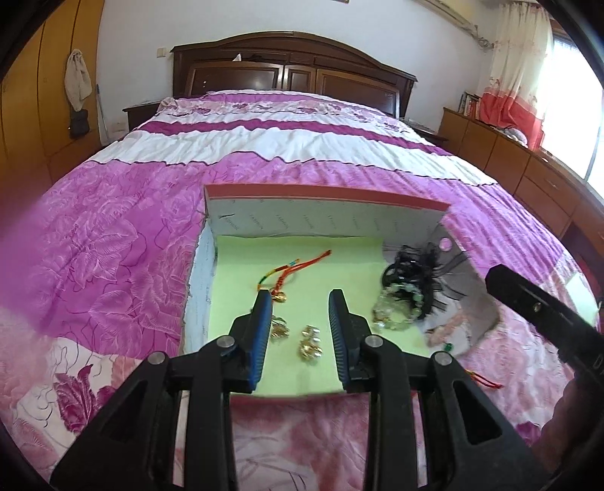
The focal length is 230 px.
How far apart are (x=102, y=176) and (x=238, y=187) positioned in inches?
15.33

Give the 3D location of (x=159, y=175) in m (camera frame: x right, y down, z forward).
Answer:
(-0.264, -0.126, 0.374)

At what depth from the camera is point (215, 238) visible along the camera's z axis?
23.3cm

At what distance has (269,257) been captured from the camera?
0.243 m

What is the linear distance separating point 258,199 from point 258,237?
1.95 inches

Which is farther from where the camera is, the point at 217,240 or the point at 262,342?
the point at 217,240

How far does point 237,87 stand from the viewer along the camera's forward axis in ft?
4.637

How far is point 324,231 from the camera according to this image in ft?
0.826

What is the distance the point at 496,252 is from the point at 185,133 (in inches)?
34.19

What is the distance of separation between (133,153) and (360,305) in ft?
1.965

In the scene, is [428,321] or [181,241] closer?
[428,321]

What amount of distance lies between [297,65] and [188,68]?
86.4 centimetres

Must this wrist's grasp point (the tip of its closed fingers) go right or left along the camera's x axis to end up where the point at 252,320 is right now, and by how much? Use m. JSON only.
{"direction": "left", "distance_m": 0.019}

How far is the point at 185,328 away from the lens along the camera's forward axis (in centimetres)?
13.1

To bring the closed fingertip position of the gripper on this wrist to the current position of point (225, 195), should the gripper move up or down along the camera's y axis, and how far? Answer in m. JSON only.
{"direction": "up", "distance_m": 0.077}

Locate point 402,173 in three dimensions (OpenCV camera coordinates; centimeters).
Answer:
(26.4, -17.3, 52.7)

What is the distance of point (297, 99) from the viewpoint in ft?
4.012

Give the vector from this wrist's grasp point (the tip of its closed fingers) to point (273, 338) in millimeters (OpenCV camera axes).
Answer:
(-20, 45, 49)

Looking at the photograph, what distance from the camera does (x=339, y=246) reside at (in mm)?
262

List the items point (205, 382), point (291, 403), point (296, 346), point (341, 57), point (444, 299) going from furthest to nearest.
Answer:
point (341, 57) → point (444, 299) → point (296, 346) → point (291, 403) → point (205, 382)

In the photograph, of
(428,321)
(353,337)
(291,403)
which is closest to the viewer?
(353,337)

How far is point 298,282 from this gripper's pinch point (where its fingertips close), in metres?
0.099

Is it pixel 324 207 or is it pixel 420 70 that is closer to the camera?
pixel 324 207

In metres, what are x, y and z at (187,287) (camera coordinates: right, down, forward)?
(-0.079, 0.033, 0.150)

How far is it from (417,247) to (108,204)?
1.529 ft

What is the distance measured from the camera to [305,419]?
0.132 metres

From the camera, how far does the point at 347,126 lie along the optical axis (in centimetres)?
86.6
